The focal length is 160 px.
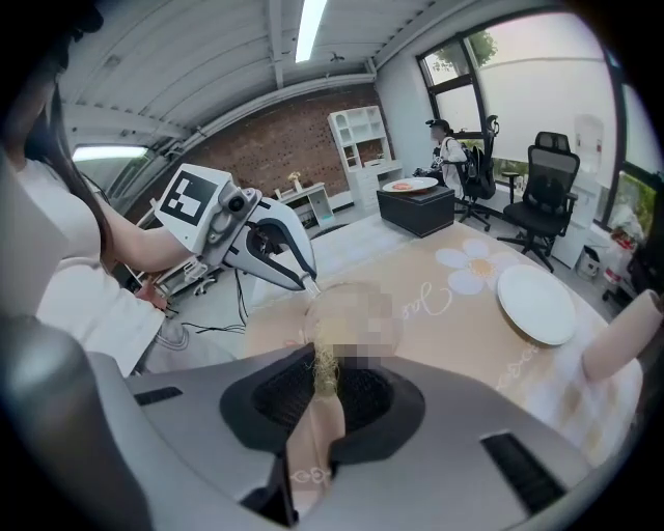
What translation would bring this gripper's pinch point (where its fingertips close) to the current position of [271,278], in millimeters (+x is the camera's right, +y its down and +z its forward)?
(-56, -42, 63)

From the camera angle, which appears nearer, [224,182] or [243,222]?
[224,182]

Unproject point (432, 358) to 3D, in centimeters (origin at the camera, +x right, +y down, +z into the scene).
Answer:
(13.0, 11.2, 15.9)

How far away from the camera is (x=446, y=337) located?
16.9 centimetres

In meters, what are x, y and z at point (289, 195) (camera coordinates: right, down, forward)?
(-0.671, -1.301, 2.595)

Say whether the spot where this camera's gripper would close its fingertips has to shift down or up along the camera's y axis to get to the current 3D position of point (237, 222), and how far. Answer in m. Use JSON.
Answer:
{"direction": "up", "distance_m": 0.108}

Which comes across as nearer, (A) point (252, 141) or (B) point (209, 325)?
(B) point (209, 325)

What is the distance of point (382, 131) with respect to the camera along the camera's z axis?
235.2 centimetres

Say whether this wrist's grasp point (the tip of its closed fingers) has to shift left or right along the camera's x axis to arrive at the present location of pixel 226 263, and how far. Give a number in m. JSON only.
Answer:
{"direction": "left", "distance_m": 0.118}

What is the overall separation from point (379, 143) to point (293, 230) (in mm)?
3574

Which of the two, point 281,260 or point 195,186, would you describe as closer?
point 195,186

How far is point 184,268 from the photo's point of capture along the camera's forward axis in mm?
2478

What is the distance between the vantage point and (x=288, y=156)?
2.465 meters

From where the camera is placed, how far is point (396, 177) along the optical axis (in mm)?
2690

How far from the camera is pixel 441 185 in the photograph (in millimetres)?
1459

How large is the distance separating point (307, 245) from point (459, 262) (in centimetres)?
29.0

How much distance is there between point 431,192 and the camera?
0.315 metres

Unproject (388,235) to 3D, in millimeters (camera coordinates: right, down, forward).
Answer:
(168, -90, 411)

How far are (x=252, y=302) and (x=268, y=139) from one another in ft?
10.311

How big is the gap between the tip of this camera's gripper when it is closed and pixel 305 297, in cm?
22.6

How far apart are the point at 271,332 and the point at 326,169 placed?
3184mm

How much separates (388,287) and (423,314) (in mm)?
81

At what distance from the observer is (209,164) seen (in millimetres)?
2170

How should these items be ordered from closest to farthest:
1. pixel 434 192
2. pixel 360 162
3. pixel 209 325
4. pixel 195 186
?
1. pixel 195 186
2. pixel 434 192
3. pixel 209 325
4. pixel 360 162

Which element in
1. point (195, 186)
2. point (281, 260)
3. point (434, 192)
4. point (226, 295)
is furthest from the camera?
point (226, 295)

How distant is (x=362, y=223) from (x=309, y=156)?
2.824 meters

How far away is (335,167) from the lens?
2733 millimetres
